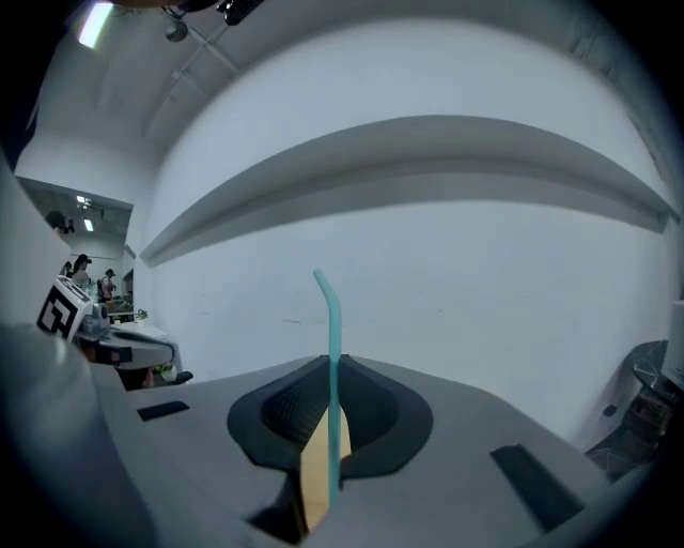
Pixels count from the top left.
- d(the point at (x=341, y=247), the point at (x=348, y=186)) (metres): 0.212
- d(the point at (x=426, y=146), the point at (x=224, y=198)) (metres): 0.795
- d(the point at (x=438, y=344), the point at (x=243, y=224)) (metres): 0.867
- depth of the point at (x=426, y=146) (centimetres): 37.0
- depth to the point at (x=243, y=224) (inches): 25.6
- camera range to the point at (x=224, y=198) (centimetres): 58.3
